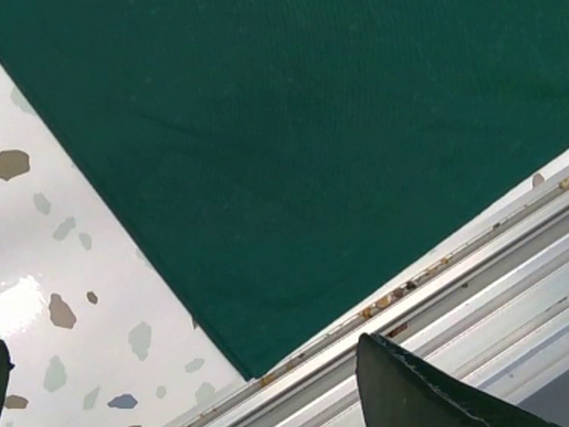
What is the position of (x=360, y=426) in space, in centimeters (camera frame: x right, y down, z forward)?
(4.7, 13.2, 37.0)

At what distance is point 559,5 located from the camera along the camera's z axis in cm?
35.8

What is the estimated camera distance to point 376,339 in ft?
0.459

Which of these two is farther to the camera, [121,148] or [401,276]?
[401,276]

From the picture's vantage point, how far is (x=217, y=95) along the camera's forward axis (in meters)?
0.303

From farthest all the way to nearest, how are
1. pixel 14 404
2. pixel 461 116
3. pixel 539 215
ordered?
pixel 539 215 > pixel 461 116 > pixel 14 404

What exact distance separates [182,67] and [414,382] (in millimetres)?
223

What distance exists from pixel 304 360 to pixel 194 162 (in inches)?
5.30

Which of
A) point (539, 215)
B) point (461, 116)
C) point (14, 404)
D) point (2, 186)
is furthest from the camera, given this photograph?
point (539, 215)

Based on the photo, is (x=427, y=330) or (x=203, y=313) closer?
(x=203, y=313)

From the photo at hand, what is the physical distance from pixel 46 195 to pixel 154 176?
55 millimetres

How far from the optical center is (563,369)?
0.415 meters

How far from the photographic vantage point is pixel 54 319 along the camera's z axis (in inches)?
11.65

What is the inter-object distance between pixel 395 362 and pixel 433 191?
24.4 cm

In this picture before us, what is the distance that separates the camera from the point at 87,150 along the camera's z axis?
0.938 feet

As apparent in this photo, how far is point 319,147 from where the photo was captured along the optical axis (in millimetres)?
326

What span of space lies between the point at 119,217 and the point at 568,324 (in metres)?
0.299

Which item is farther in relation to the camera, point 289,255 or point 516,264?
point 516,264

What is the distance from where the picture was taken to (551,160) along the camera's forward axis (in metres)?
0.379

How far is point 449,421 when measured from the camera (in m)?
0.095

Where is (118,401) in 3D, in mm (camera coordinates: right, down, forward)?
(-92, 104, 316)

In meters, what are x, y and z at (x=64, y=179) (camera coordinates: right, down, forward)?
(-0.109, -0.017, 0.285)

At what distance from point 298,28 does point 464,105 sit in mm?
108
